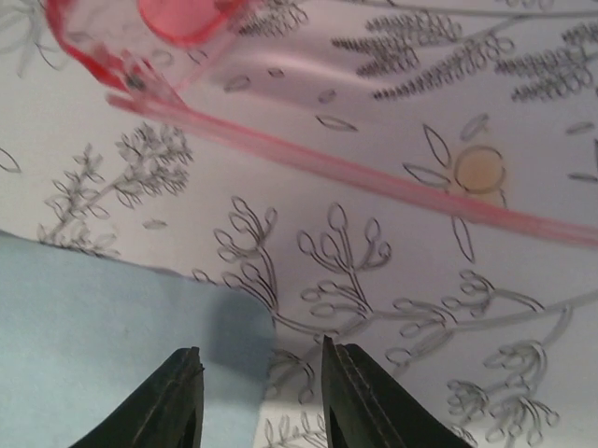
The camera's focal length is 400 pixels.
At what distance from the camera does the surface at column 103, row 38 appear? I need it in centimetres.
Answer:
~9 centimetres
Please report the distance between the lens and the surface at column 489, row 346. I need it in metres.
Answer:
~0.10 metres
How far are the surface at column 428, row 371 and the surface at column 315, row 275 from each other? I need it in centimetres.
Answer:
~4 centimetres
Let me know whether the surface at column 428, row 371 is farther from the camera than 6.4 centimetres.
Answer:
Yes
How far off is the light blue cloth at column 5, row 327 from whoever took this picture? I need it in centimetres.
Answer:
~10 centimetres
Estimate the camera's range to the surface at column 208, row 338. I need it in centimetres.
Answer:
~10 centimetres
